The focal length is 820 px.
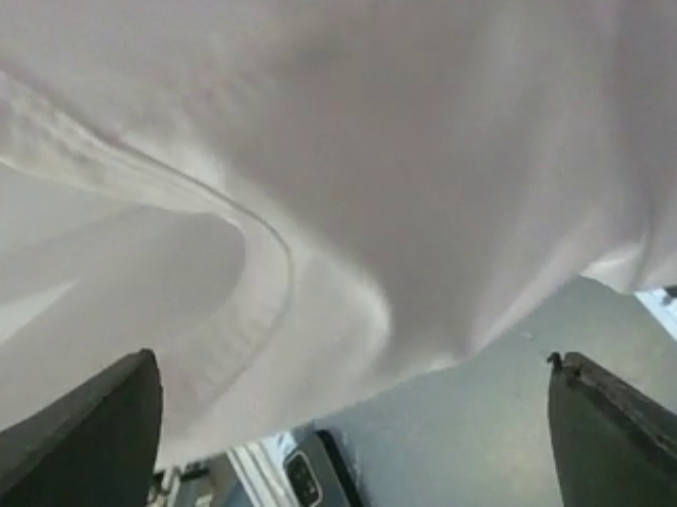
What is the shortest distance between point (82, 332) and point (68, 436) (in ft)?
0.302

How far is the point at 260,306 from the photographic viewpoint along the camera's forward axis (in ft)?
0.552

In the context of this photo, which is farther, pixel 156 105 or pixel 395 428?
pixel 395 428

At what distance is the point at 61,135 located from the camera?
0.454ft

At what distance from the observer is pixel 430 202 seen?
0.170 meters

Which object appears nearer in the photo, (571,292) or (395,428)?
(571,292)

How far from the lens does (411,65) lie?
16.7cm

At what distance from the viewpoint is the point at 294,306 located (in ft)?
0.548

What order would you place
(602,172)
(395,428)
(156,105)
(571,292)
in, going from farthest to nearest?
1. (395,428)
2. (571,292)
3. (602,172)
4. (156,105)

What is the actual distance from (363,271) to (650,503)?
0.078 meters

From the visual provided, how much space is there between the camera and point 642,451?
0.098 m

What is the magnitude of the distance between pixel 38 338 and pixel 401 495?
406 mm

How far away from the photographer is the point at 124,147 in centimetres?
14.1

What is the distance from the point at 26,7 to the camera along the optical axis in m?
0.139

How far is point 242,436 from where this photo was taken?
17.9cm

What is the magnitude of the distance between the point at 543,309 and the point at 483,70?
0.886 feet

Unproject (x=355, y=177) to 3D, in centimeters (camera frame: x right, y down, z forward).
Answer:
(0.3, -1.5, 16.1)

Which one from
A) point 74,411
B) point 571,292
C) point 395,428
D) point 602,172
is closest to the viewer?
point 74,411

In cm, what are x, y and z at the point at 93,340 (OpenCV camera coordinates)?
(-5.7, 2.0, 19.1)

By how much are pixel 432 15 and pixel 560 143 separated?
41mm

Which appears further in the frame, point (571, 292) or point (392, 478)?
point (392, 478)

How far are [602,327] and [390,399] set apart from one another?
189 millimetres

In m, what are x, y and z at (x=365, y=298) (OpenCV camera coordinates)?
(0.006, 0.009, 0.164)
